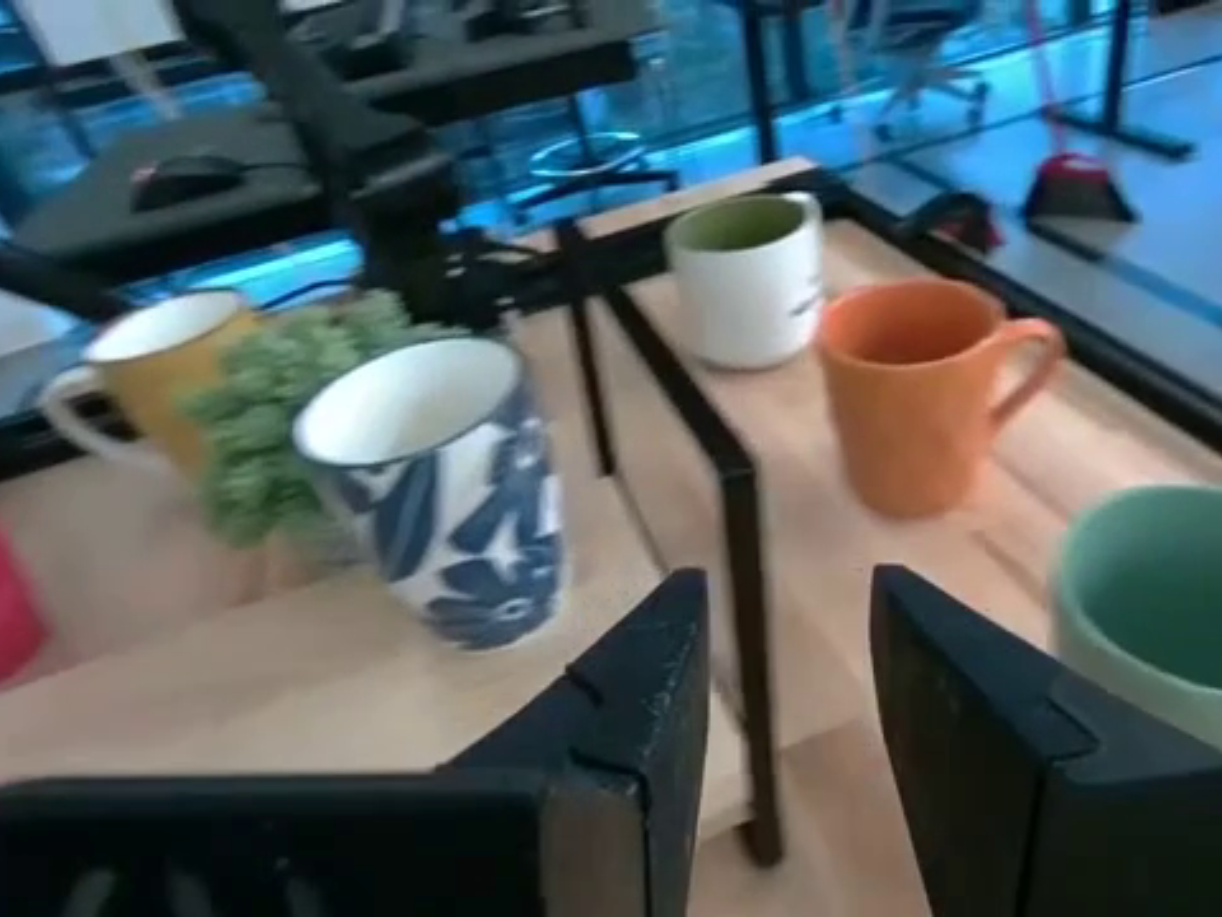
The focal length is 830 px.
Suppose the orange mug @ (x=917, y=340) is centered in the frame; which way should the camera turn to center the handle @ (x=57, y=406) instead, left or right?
Left
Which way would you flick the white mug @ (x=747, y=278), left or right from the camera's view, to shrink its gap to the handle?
Left
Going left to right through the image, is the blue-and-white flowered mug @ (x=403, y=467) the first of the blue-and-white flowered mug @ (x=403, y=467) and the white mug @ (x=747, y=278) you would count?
Yes
